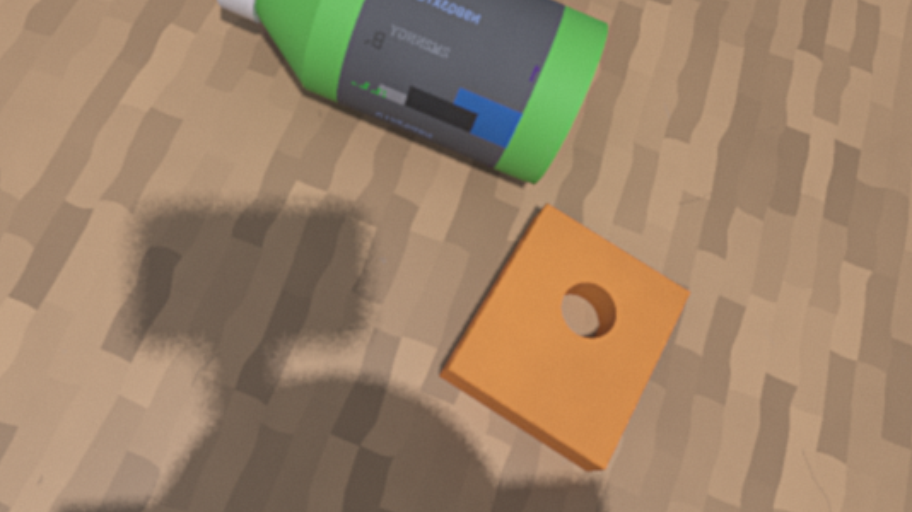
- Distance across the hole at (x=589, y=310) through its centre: 1.9 cm
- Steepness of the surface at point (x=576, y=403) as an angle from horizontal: 0 deg
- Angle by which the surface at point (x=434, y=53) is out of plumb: 53 deg
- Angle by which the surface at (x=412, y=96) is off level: 67 deg
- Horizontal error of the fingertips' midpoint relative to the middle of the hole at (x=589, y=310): 9.3 cm
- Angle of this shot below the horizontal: 69 deg
